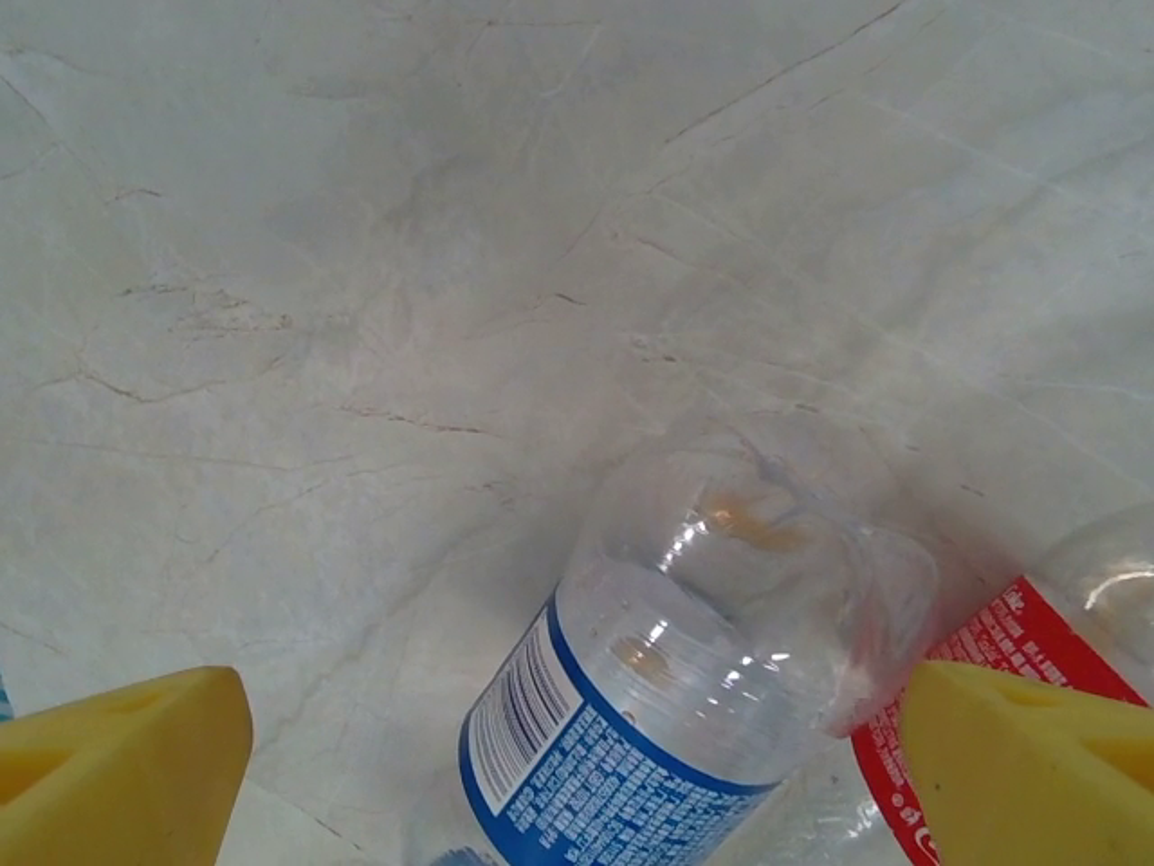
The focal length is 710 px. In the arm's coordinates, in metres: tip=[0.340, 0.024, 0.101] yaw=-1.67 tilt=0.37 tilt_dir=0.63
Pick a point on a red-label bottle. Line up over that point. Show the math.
Red-label bottle: at (1019, 635)
Where the gripper would land: (621, 596)
Error right in the image ≈ 0.068 m
Error up in the image ≈ -0.005 m
Image right, in the arm's axes = (cos(yaw), sin(yaw)) = (cos(-1.67), sin(-1.67)) = (-0.099, -0.995)
Image up, in the arm's axes = (-sin(yaw), cos(yaw)) = (0.995, -0.099)
Move = error right · image right + error up · image up = 0.068 · (-0.099, -0.995) + (-0.005) · (0.995, -0.099) = (-0.012, -0.067) m
New position = tip + move = (0.340, 0.024) + (-0.012, -0.067) = (0.328, -0.043) m
Length of the move = √((-0.012)² + (-0.067)²) = 0.068 m
Lined up before moving (within 0.02 m)? 0.068 ≥ 0.02, so no
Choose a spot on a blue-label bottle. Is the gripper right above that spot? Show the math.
Blue-label bottle: at (695, 652)
Where the gripper would land: (621, 596)
Error right in the image ≈ 0.013 m
Error up in the image ≈ -0.008 m
Image right, in the arm's axes = (cos(yaw), sin(yaw)) = (cos(-1.67), sin(-1.67)) = (-0.099, -0.995)
Image up, in the arm's axes = (-sin(yaw), cos(yaw)) = (0.995, -0.099)
Move = error right · image right + error up · image up = 0.013 · (-0.099, -0.995) + (-0.008) · (0.995, -0.099) = (-0.009, -0.012) m
New position = tip + move = (0.340, 0.024) + (-0.009, -0.012) = (0.331, 0.012) m
Length of the move = √((-0.009)² + (-0.012)²) = 0.015 m
Lined up (within 0.02 m)? 0.015 < 0.02, so yes
